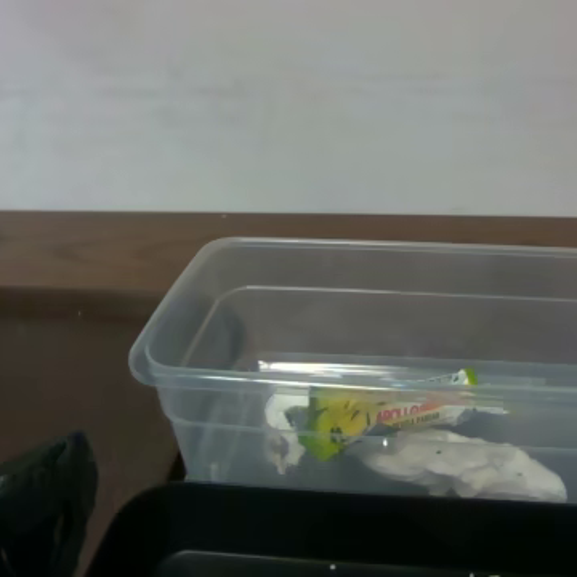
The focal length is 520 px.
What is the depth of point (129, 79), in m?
0.558
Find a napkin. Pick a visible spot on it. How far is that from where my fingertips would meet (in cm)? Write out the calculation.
Where the fingertips would meet: at (343, 477), depth ~ 9.5 cm
Napkin: at (468, 470), depth ~ 24.4 cm
Forward = object depth - fingertip depth = 24.4 - 9.5 = 14.9 cm
Right of the fingertips ~ 5.9 cm
Down from the fingertips ~ 5.2 cm
Distance = sqrt(forward**2 + right**2 + down**2) = sqrt(14.9**2 + 5.9**2 + 5.2**2) = 16.8 cm
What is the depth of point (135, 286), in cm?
47.4
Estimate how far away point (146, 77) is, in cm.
55.6
